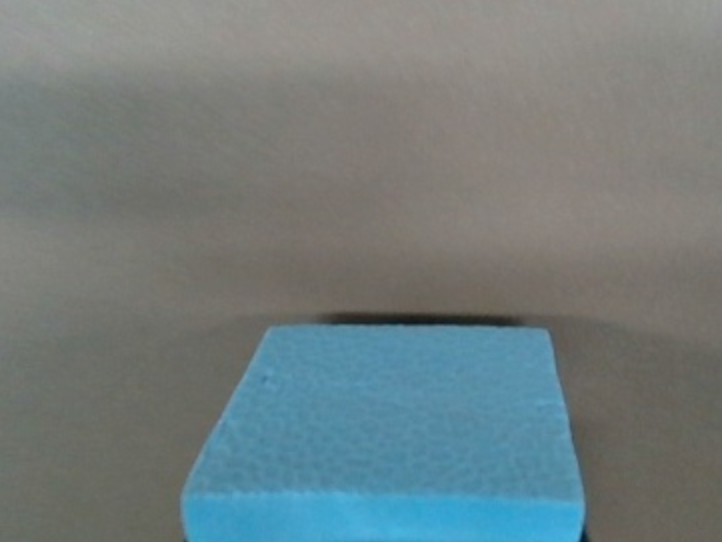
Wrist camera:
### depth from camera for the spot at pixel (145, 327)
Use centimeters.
About 18cm.

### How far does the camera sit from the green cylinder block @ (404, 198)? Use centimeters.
This photo doesn't show any green cylinder block.

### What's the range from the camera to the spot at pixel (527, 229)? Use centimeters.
Somewhere near 15cm.

